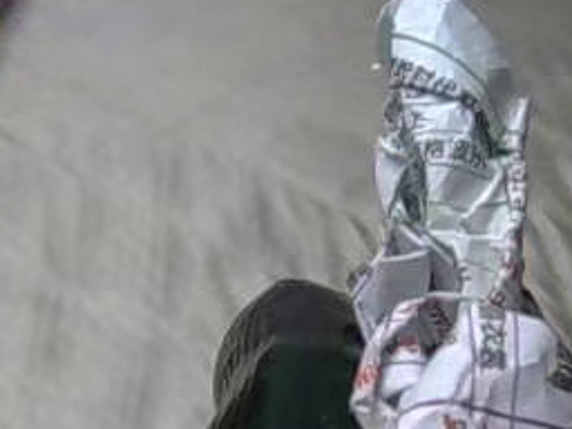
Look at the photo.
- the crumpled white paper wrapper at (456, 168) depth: 3 inches
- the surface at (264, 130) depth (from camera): 31 inches
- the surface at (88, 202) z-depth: 28 inches
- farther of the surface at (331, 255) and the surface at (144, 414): The surface at (331, 255)
